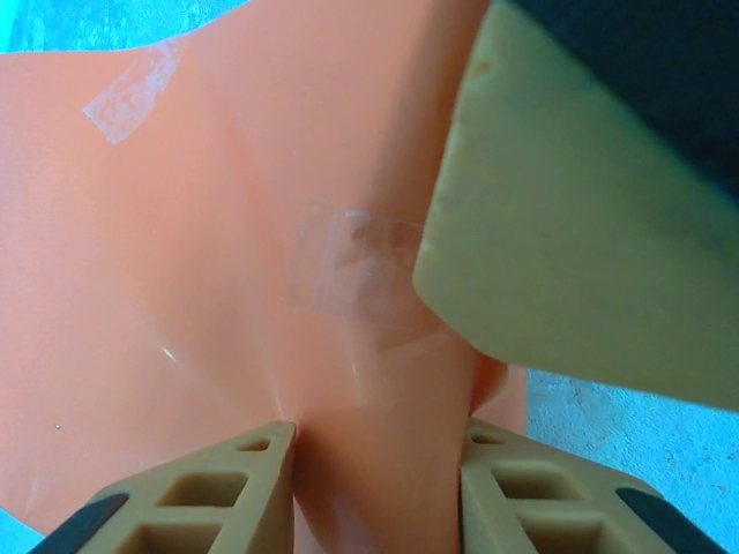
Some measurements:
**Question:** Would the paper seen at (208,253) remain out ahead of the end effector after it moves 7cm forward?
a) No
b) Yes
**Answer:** a)

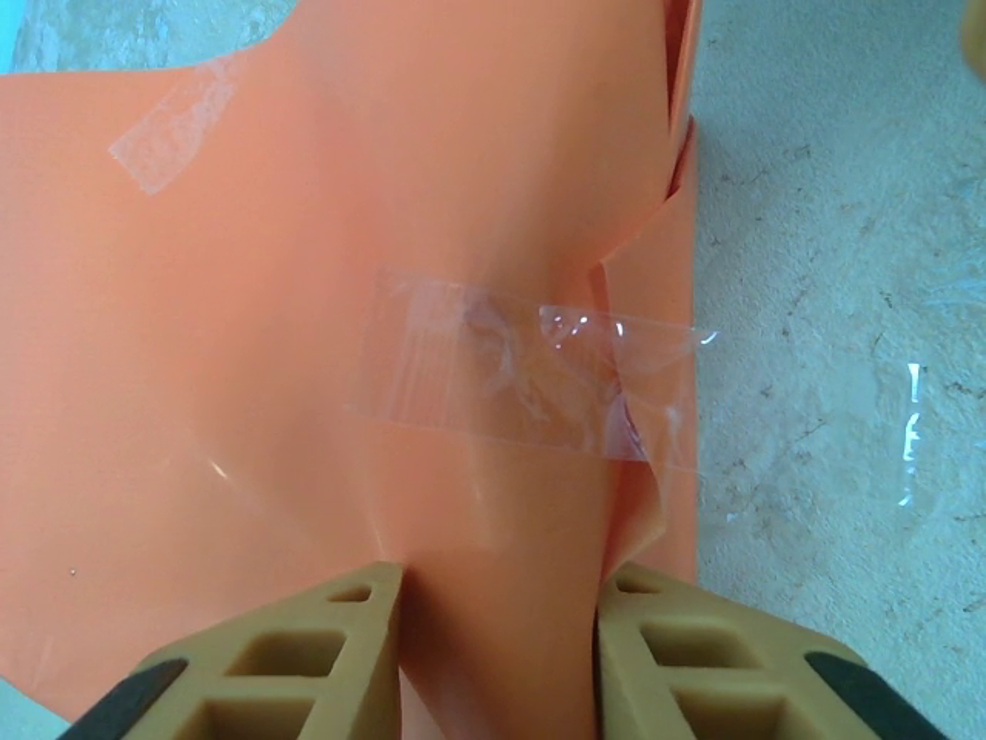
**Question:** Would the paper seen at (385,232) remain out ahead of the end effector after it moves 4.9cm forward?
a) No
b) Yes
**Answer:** a)

